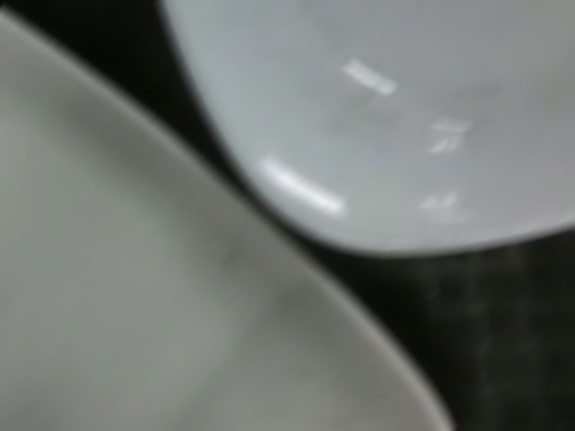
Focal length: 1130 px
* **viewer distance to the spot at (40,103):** 0.274 m
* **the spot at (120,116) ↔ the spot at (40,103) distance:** 0.023 m
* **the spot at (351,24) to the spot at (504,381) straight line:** 0.092 m
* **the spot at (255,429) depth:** 0.289 m
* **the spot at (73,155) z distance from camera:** 0.277 m
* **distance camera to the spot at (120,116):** 0.266 m
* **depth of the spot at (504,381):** 0.276 m
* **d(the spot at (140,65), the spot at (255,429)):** 0.096 m
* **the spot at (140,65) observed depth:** 0.270 m
